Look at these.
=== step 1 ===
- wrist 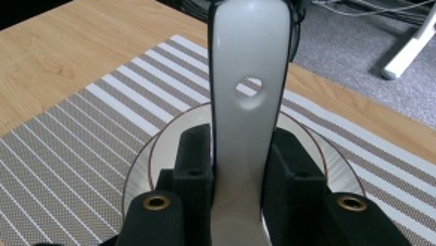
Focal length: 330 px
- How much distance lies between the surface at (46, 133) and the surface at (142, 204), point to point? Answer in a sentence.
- A straight line from the surface at (46, 133) to the surface at (142, 204) would be 289 millimeters long.
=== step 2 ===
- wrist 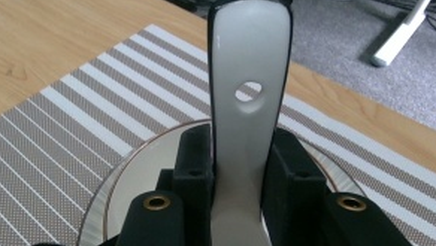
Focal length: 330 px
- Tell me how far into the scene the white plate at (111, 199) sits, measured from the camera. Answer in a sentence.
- The white plate at (111, 199) is at a depth of 152 millimeters.
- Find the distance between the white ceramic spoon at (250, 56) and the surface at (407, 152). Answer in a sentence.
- The direct distance between the white ceramic spoon at (250, 56) and the surface at (407, 152) works out to 255 millimeters.
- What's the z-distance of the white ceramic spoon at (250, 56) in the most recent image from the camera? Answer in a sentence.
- The depth of the white ceramic spoon at (250, 56) in the most recent image is 78 millimeters.
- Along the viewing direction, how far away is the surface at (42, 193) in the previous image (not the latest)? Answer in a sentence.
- Looking through the camera, the surface at (42, 193) in the previous image (not the latest) is about 268 millimeters away.
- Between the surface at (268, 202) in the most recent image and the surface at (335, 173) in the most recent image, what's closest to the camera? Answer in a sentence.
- Of the surface at (268, 202) in the most recent image and the surface at (335, 173) in the most recent image, the one in front from the camera's view is the surface at (268, 202) in the most recent image.
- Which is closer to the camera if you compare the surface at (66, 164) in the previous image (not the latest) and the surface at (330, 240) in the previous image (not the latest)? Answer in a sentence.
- Of the surface at (66, 164) in the previous image (not the latest) and the surface at (330, 240) in the previous image (not the latest), the lower depth value goes to the surface at (330, 240) in the previous image (not the latest).
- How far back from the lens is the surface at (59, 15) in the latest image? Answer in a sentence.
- The image puts the surface at (59, 15) in the latest image at a depth of 378 millimeters.
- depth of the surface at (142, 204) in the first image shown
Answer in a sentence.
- The z-distance from the camera to the surface at (142, 204) in the first image shown is 70 millimeters.
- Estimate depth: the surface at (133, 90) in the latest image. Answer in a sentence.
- By my estimate, the surface at (133, 90) in the latest image is 305 millimeters from the camera.
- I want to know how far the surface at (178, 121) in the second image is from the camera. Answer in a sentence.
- The camera's distance to the surface at (178, 121) in the second image comes out to 284 millimeters.
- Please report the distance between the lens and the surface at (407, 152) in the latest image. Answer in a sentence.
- By my estimate, the surface at (407, 152) in the latest image is 279 millimeters from the camera.
